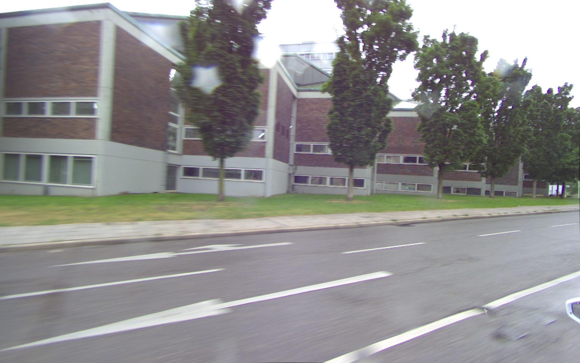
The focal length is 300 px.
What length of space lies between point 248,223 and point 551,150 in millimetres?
41899

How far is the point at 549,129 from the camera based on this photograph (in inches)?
1401

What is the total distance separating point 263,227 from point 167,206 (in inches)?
189

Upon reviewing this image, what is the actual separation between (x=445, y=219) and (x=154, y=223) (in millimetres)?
11776

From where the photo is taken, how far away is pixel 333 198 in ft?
65.5

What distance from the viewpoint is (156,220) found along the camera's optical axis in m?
9.40

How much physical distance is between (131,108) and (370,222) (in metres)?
15.2

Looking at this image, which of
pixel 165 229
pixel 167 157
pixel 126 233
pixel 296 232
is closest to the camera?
pixel 126 233

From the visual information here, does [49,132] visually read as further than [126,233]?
Yes

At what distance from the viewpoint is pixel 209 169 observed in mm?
22213

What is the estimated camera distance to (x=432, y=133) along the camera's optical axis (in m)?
25.0

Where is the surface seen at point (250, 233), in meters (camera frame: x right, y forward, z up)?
(-1.22, 8.75, -1.40)

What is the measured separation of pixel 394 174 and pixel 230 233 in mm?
27621

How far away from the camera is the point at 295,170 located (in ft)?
91.8

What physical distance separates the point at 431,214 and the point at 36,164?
21.6 m

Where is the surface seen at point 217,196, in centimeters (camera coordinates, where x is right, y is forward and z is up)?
(-397, 1593, -65)

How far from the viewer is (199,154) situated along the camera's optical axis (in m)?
22.3

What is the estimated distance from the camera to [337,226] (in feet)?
34.0

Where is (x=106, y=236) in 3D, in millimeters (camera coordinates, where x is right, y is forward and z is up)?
(-4514, 7227, -1221)

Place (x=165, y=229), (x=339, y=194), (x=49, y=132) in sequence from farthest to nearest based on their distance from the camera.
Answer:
(x=339, y=194) → (x=49, y=132) → (x=165, y=229)

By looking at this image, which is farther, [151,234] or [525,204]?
[525,204]

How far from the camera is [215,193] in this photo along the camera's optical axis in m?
19.0
